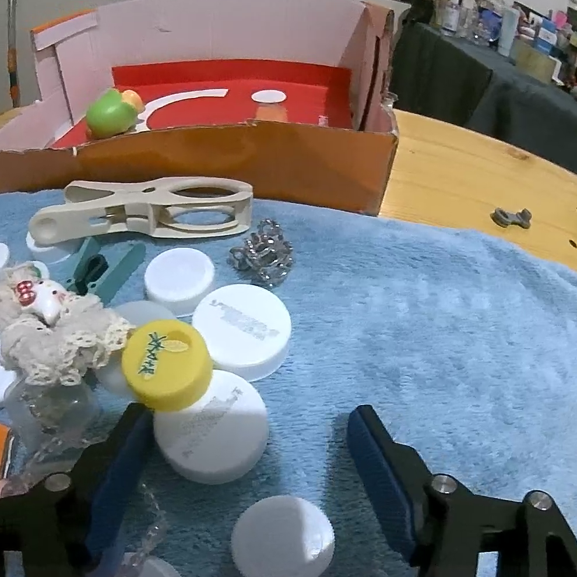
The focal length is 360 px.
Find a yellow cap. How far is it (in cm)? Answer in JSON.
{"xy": [167, 363], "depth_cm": 11.0}
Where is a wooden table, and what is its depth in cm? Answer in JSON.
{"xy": [485, 180], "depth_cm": 23.7}
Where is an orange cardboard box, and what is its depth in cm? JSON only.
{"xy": [193, 162], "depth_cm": 17.7}
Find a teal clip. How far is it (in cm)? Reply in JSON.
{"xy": [103, 267], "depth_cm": 15.5}
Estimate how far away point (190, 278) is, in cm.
14.9
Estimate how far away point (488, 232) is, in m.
0.197
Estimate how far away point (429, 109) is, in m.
0.657
